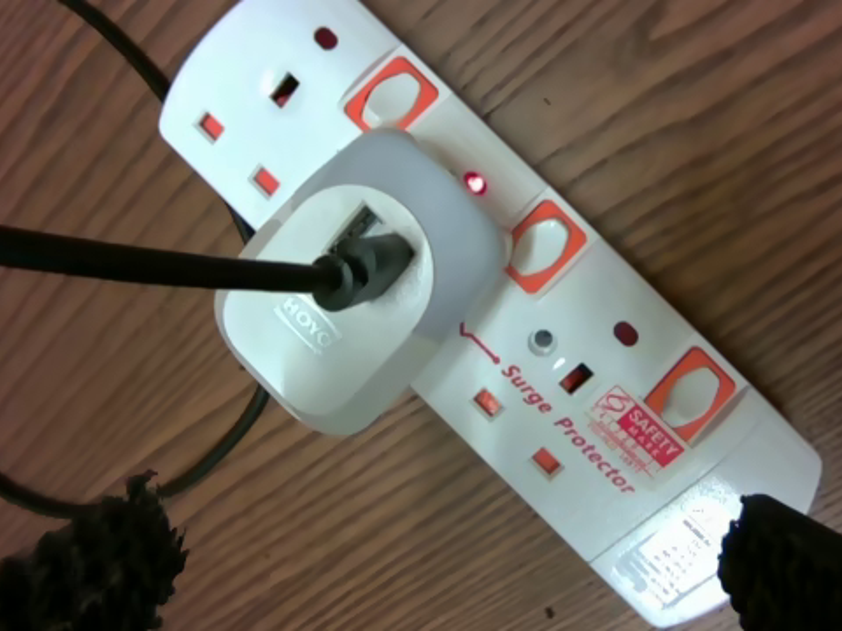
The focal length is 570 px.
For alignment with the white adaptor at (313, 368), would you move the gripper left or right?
My answer: left.
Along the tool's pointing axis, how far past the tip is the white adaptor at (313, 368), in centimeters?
Around 3.6 cm forward.
